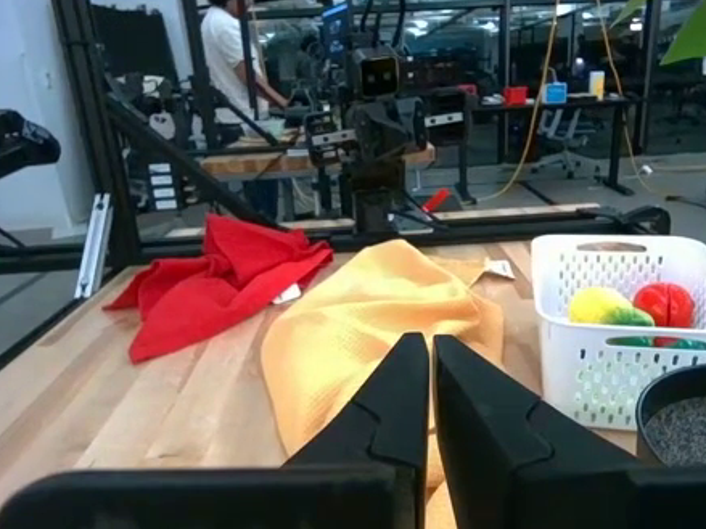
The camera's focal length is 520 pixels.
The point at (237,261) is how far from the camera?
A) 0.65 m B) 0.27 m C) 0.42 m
A
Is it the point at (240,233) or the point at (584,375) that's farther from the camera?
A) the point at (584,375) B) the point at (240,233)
B
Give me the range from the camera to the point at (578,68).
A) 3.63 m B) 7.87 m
A
